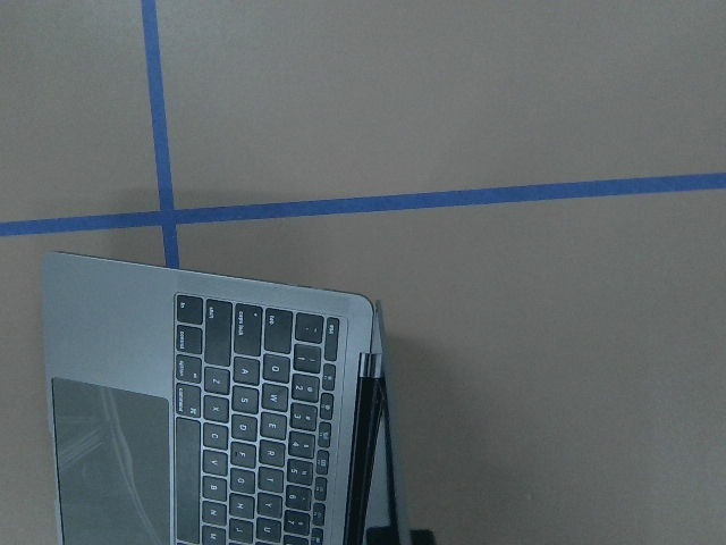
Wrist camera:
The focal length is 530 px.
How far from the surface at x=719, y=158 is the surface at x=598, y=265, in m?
Straight line: 0.10 meters.

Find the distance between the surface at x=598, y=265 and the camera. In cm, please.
It's about 34 centimeters away.

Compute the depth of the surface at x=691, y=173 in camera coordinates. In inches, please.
About 13 inches from the camera.

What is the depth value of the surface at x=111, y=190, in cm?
I'd estimate 37 centimeters.

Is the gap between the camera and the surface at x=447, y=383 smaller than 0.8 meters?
yes

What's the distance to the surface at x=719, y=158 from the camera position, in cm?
Estimated at 33 centimeters.

